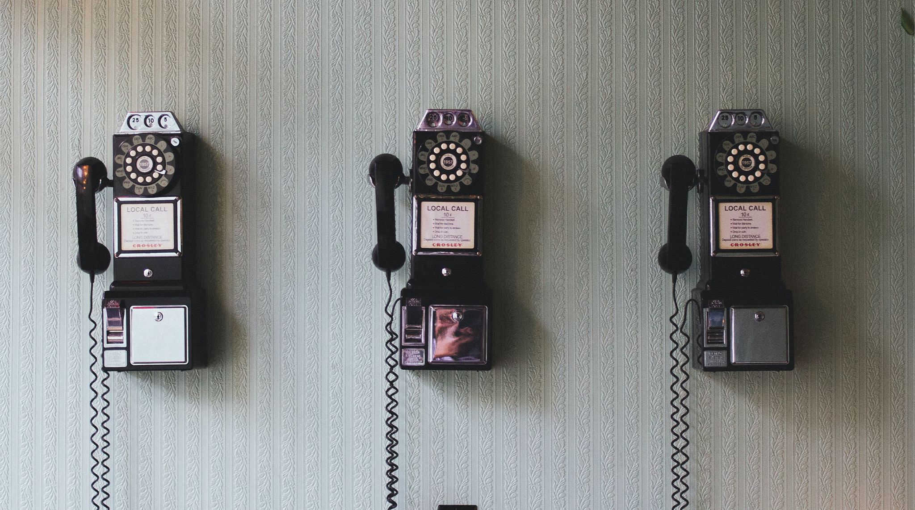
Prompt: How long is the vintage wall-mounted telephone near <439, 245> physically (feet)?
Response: 1.5 ft.

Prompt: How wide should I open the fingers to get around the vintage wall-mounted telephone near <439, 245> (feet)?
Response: 0.6 ft.

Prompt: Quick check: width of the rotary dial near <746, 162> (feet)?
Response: 0.3 ft.

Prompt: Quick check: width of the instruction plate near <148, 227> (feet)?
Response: 0.4 ft.

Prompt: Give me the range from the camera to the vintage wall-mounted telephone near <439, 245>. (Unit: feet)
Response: 4.8 ft.

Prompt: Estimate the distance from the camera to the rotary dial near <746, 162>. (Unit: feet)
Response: 4.8 ft.

